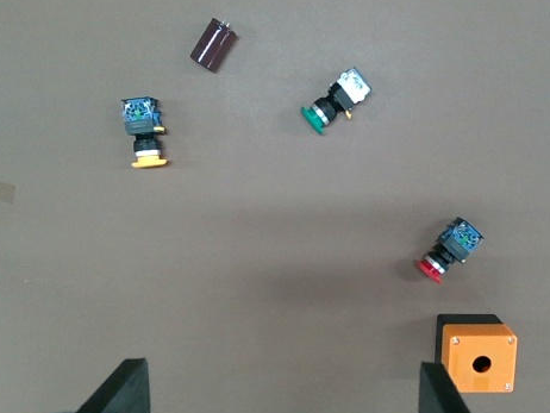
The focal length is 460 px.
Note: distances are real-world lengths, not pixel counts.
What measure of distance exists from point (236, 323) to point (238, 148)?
0.223 metres

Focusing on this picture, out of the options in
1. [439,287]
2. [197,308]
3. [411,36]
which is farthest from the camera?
[197,308]

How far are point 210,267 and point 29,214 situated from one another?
233 millimetres

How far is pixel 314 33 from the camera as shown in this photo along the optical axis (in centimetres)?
52.4

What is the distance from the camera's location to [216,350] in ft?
1.989

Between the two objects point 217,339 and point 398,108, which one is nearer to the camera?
point 398,108

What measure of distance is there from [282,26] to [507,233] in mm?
366

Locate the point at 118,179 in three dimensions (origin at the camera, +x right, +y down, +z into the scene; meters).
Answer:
(-0.189, -0.033, 0.579)

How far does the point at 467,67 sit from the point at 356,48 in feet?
0.427

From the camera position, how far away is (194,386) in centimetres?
61.8

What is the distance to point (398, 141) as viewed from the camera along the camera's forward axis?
1.755ft

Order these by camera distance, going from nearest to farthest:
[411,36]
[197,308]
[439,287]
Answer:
1. [411,36]
2. [439,287]
3. [197,308]

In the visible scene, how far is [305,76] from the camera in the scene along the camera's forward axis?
53.4 cm

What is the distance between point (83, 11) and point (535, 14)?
1.695ft

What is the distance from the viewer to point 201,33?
538 mm

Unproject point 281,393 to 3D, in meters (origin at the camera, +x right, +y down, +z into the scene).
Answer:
(0.009, 0.246, 0.608)

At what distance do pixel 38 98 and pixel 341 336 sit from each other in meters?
0.469

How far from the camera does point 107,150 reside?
57.4 cm

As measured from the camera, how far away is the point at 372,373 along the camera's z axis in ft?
1.936

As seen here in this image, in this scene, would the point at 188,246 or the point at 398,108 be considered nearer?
the point at 398,108

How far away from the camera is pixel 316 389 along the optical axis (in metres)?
0.602

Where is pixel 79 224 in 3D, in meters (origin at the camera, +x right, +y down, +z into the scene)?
(-0.241, 0.022, 0.595)
